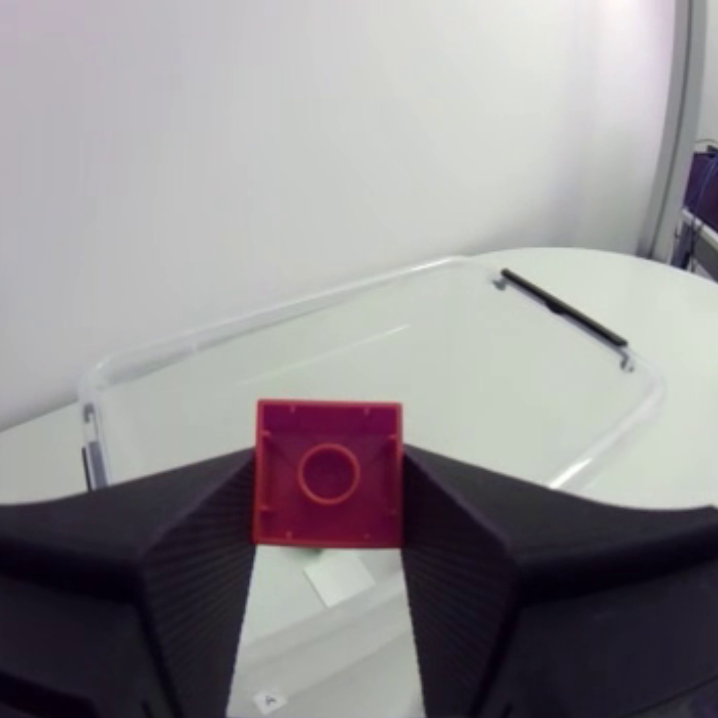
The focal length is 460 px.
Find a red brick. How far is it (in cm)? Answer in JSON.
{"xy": [330, 475], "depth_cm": 9.7}
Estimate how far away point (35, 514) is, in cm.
4.6
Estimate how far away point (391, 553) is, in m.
0.320
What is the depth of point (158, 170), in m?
0.424
